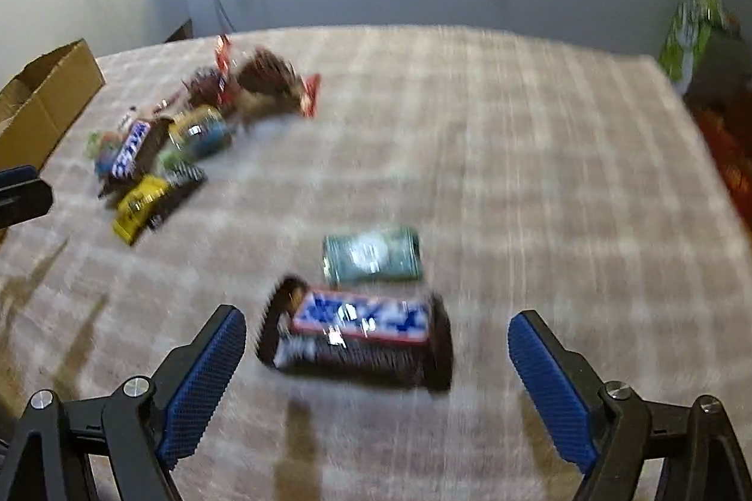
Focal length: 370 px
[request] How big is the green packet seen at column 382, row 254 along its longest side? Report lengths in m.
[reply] Approximately 0.046 metres
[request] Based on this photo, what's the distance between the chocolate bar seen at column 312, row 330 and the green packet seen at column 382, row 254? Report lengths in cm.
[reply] Approximately 5.1 centimetres
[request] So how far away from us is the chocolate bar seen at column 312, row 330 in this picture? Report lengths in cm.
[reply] Approximately 13.9 centimetres
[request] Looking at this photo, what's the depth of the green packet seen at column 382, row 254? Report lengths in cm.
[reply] Approximately 17.2 centimetres
